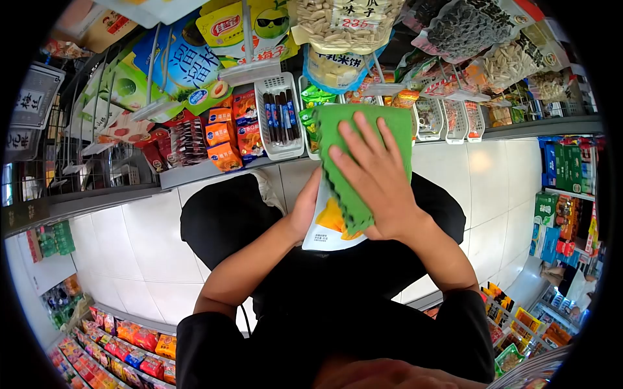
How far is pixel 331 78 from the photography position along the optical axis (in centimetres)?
45.8

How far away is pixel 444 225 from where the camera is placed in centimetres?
28.8

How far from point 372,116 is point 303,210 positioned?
14.2 cm

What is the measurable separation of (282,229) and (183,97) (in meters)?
0.34

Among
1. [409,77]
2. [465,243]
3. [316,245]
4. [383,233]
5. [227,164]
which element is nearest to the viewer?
[383,233]

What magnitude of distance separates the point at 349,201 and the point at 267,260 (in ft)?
0.55

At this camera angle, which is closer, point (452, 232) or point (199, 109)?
point (452, 232)

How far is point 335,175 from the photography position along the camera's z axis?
200 mm

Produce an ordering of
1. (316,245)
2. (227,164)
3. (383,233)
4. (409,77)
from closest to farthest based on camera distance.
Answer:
(383,233) → (316,245) → (409,77) → (227,164)

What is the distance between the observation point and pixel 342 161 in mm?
199

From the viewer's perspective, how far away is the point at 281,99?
653 millimetres

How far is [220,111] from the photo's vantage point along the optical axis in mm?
601

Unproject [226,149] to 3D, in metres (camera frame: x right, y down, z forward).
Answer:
(-0.248, -0.146, 0.571)

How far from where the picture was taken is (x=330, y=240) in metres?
0.28

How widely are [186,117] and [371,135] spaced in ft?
2.08

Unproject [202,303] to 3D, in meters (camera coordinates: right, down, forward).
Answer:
(-0.186, 0.192, 0.287)

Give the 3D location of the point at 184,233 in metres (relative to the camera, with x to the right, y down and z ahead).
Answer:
(-0.225, 0.068, 0.315)

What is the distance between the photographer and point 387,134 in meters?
0.22

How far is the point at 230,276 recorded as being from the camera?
11.45 inches

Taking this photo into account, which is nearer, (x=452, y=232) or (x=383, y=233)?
(x=383, y=233)

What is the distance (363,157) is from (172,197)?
91.5 cm

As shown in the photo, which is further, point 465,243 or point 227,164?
point 465,243

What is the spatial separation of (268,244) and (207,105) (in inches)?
13.43
